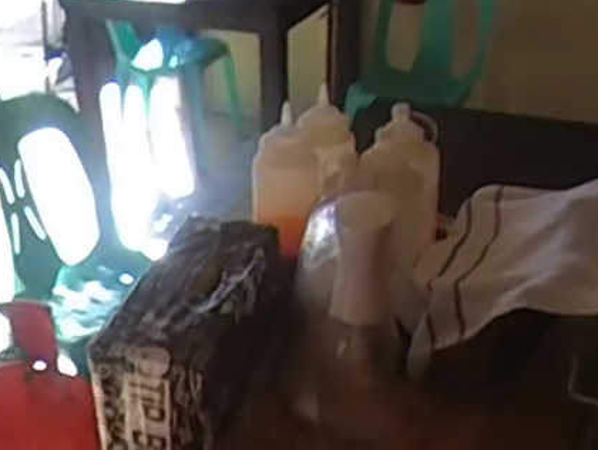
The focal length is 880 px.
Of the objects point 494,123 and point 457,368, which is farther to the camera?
point 494,123

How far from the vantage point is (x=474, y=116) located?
1.825 m

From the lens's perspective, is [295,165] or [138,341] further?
[295,165]

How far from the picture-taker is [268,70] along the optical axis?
2740mm

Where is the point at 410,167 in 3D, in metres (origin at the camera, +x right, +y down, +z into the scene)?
(0.128, -0.066, 1.024)

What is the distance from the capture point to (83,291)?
1.944 m

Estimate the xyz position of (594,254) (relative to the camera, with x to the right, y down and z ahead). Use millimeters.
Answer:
(283, 28, 863)

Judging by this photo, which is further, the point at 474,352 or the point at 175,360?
the point at 474,352

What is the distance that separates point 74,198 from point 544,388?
140.5 centimetres

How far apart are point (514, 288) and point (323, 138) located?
0.891ft

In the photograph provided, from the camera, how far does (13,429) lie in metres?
1.435

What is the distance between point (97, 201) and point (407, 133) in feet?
3.872

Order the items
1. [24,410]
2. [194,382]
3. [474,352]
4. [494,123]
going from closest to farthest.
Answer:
[194,382], [474,352], [24,410], [494,123]

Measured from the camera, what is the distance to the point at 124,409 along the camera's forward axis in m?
0.736

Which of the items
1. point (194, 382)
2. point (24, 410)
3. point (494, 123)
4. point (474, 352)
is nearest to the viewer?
point (194, 382)

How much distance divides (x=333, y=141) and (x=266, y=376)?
271 mm

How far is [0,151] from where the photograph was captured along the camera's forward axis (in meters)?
1.853

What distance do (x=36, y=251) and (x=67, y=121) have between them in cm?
30.2

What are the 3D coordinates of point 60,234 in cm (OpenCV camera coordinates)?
(-55.2, 2.1, 200.6)

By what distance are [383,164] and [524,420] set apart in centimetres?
31.3

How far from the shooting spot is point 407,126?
1.031m

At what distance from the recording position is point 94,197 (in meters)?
2.040

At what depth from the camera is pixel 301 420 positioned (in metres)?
0.881
